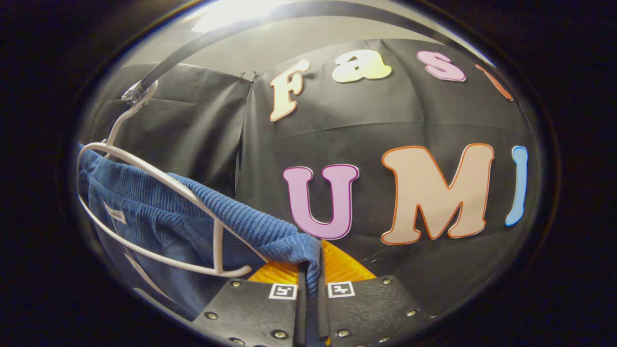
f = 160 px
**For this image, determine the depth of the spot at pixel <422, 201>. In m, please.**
Roughly 0.30 metres from the viewpoint.

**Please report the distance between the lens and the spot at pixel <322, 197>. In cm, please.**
I'd say 49 centimetres.

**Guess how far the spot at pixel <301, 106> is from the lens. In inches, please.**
The spot at pixel <301, 106> sits about 22 inches away.

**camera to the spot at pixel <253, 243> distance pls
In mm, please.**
Somewhere near 100 millimetres.

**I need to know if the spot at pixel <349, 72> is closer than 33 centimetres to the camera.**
no

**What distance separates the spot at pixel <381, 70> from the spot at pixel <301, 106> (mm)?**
I get 367 millimetres.

